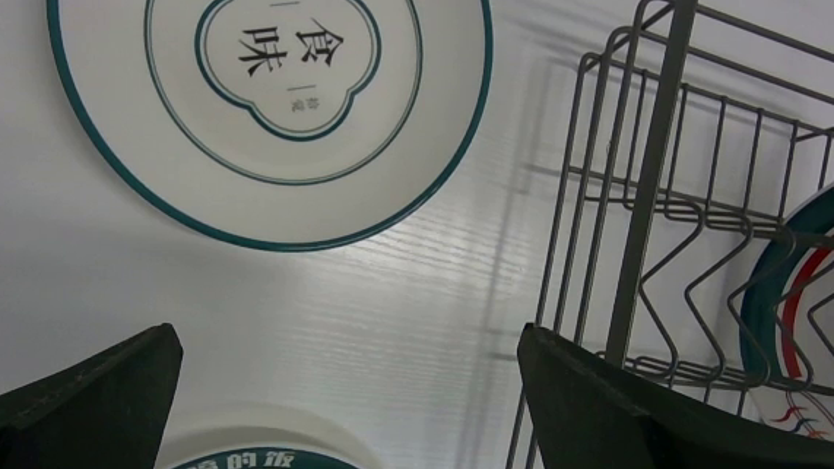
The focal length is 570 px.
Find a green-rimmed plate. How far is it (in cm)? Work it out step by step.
Position in the image: (276, 73)
Edges: (63, 81), (488, 81)
Apparent size = 488 - 63 = 425 px
Physical size ~ 19.5 cm
Depth = focal length * physical size / apparent size = 570 * 19.5 / 425 = 26.2 cm
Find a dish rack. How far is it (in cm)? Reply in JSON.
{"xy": [698, 140], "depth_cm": 35.4}
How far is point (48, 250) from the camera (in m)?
0.253
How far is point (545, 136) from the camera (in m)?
0.322
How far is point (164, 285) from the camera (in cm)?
26.9
